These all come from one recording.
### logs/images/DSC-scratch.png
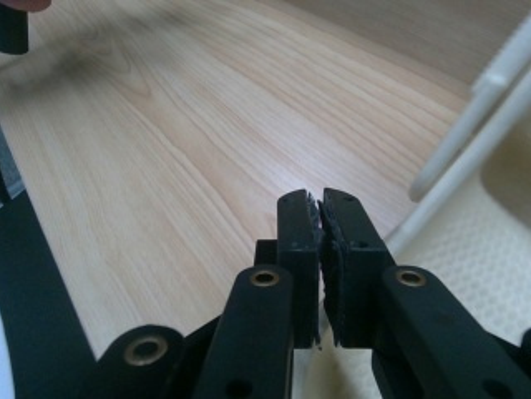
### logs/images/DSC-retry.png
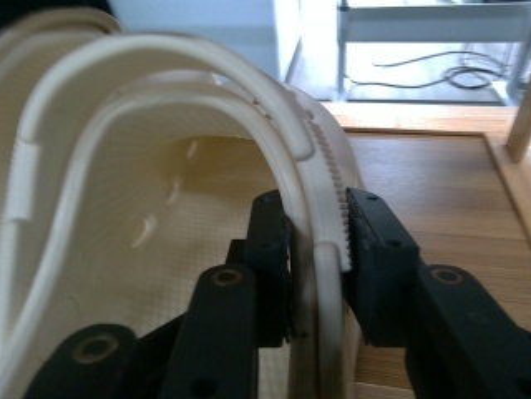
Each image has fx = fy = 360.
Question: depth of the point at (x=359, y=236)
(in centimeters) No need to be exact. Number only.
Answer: 8

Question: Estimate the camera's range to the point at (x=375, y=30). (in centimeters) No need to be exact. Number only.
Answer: 126

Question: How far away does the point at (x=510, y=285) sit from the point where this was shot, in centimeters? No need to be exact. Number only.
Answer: 16

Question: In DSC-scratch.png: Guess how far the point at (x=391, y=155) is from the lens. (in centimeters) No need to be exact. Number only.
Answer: 18

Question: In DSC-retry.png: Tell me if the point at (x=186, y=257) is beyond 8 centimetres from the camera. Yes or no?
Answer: yes

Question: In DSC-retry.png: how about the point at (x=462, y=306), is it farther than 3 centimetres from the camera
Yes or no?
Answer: yes

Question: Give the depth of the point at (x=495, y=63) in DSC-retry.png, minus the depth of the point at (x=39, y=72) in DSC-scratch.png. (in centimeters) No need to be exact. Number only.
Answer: 137

